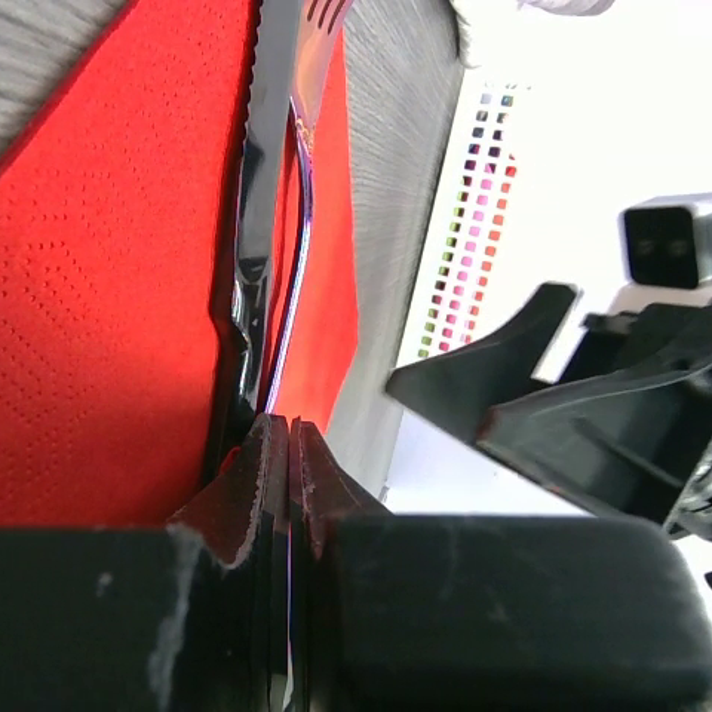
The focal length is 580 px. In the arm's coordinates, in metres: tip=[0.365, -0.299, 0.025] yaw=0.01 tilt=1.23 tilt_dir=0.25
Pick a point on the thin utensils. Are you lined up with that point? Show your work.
Thin utensils: pixel (269, 224)
Spot straight below the gripper: (254, 422)
Offset right in the image ≈ 0.004 m
Offset up in the image ≈ 0.054 m
Image right, in the arm's axes = (cos(yaw), sin(yaw)) = (cos(0.01), sin(0.01)) = (1.000, 0.010)
Image up, in the arm's axes = (-sin(yaw), cos(yaw)) = (-0.010, 1.000)
Move = offset right × image right + offset up × image up = 0.004 × (1.000, 0.010) + 0.054 × (-0.010, 1.000) = (0.003, 0.054) m
Goal = tip + move = (0.365, -0.299) + (0.003, 0.054) = (0.368, -0.245) m
Length of the move = √(0.003² + 0.054²) = 0.054 m
Lined up (within 0.02 m)? 0.054 ≥ 0.02, so no
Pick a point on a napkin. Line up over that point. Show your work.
Napkin: pixel (48, 341)
Spot straight below the gripper: (254, 422)
Offset right in the image ≈ -0.055 m
Offset up in the image ≈ 0.063 m
Image right, in the arm's axes = (cos(yaw), sin(yaw)) = (cos(0.01), sin(0.01)) = (1.000, 0.010)
Image up, in the arm's axes = (-sin(yaw), cos(yaw)) = (-0.010, 1.000)
Move = offset right × image right + offset up × image up = -0.055 × (1.000, 0.010) + 0.063 × (-0.010, 1.000) = (-0.056, 0.062) m
Goal = tip + move = (0.365, -0.299) + (-0.056, 0.062) = (0.309, -0.237) m
Length of the move = √((-0.056)² + 0.062²) = 0.084 m
Already lined up (within 0.02 m)? 0.084 ≥ 0.02, so no
